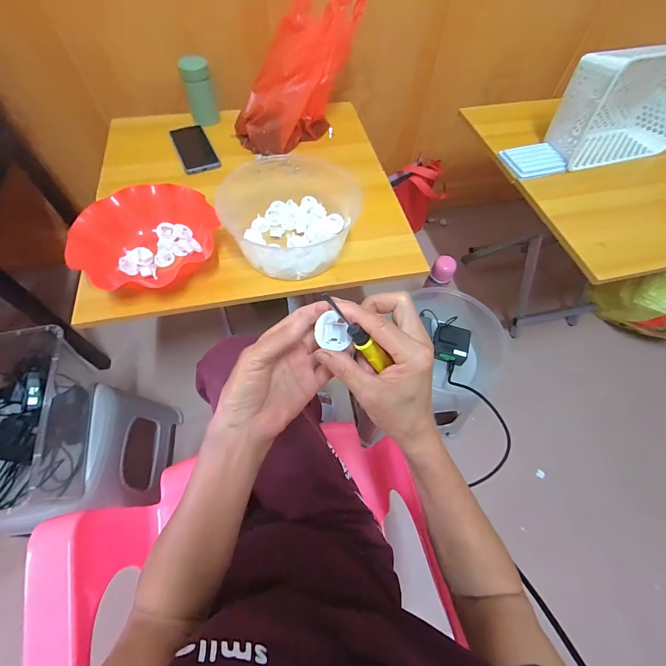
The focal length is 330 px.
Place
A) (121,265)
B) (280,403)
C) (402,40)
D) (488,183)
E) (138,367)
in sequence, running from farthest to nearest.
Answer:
1. (488,183)
2. (138,367)
3. (402,40)
4. (121,265)
5. (280,403)

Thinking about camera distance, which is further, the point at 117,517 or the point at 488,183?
the point at 488,183

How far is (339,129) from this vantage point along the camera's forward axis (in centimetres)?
81.0

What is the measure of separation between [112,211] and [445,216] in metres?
1.203

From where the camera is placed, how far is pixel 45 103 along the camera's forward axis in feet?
2.580

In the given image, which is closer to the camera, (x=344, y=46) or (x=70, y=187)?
(x=344, y=46)

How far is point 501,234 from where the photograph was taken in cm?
130.9

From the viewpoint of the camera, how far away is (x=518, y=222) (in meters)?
1.253

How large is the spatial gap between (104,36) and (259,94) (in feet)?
1.252

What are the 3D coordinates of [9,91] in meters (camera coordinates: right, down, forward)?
(-0.734, -0.548, 0.750)

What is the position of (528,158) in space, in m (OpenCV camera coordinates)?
(0.434, -0.388, 0.734)

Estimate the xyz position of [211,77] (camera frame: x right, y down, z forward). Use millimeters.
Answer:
(-312, -659, 853)

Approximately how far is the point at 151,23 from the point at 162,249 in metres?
0.598

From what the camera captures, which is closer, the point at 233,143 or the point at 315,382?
the point at 315,382

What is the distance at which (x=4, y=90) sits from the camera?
746 millimetres

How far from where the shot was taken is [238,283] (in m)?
0.570

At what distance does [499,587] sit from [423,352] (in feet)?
0.810

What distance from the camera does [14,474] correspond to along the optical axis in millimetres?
574

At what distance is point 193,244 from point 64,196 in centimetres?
68.5

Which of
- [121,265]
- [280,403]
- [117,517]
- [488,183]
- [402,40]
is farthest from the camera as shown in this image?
[488,183]

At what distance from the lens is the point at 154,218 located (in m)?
0.588

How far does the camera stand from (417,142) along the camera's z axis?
112.5cm

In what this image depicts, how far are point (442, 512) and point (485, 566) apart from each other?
6.9 centimetres
